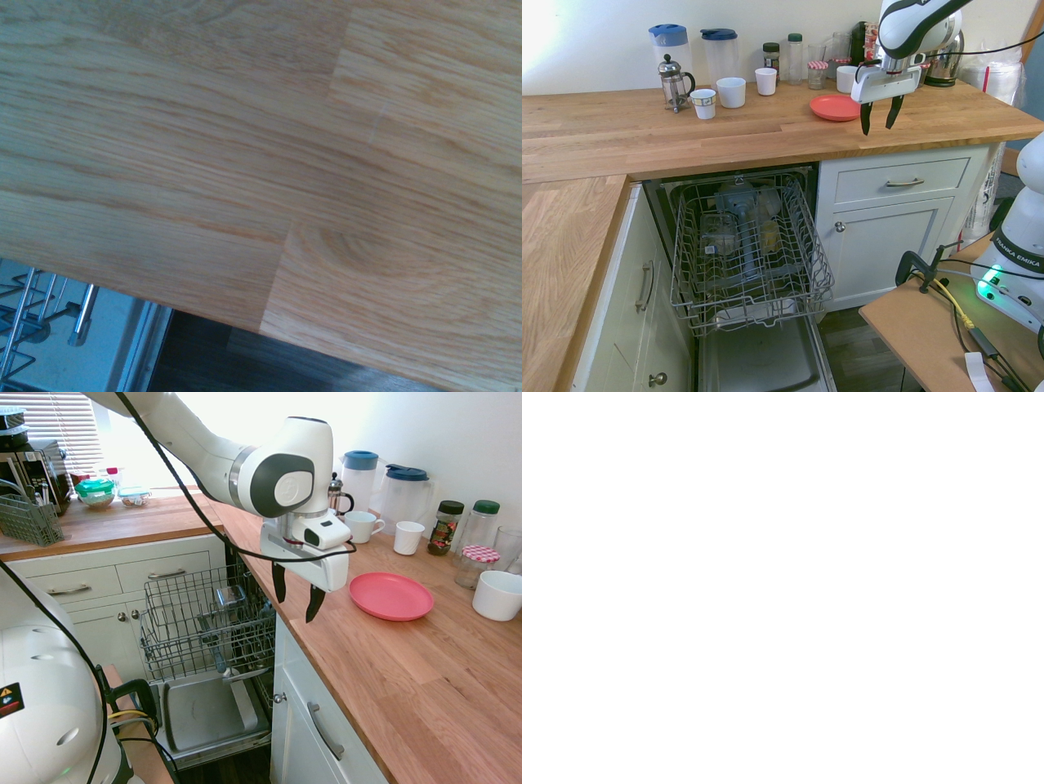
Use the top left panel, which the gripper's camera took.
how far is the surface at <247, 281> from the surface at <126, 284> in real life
about 4.5 cm
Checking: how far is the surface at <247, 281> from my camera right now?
about 18.8 cm
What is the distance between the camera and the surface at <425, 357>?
about 19.1 cm
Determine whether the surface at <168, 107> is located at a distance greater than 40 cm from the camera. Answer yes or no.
no
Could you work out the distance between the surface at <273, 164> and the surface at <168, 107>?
about 4.4 cm
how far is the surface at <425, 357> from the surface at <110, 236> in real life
about 12.8 cm
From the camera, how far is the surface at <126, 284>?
about 18.7 cm
